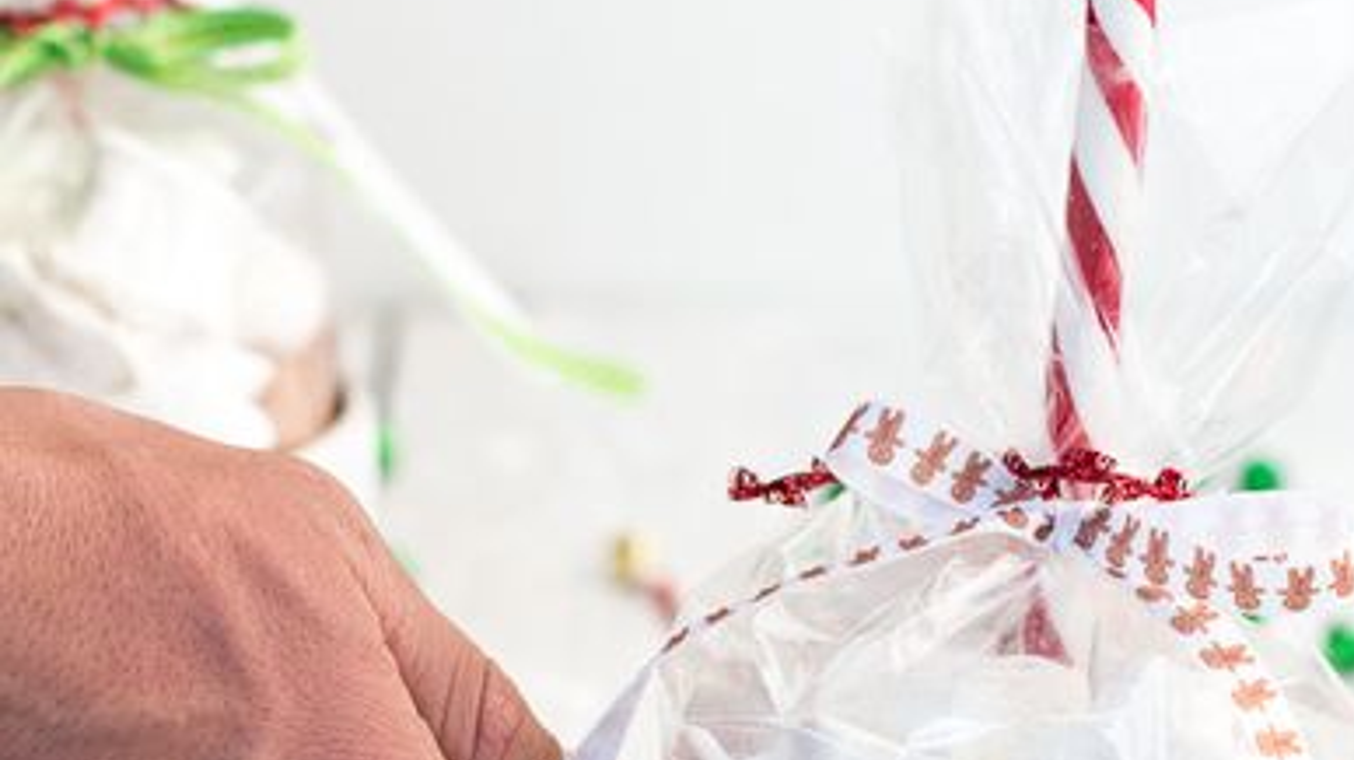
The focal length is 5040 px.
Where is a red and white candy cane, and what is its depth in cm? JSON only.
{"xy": [1103, 180], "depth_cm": 65.9}
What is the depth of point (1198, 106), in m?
0.676
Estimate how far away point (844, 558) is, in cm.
69.1
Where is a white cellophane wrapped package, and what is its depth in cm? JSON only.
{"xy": [1044, 597], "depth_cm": 67.2}
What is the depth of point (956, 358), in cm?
68.8
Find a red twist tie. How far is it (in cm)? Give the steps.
Pixel: (1093, 478)
Edges: (1002, 460), (1187, 488)
Size in the image = sqrt((1187 - 1002)**2 + (488 - 460)**2) = 187 px
Actual size ~ 2.5 cm
Depth = focal length * actual size / size in the image = 5040 * 2.5 / 187 = 67.4 cm
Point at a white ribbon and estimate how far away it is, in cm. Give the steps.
Pixel: (1131, 551)
Edges: (683, 621), (1348, 593)
Size in the image = sqrt((1348 - 683)**2 + (621 - 593)**2) = 666 px
Actual size ~ 8.8 cm
Depth = focal length * actual size / size in the image = 5040 * 8.8 / 666 = 66.6 cm
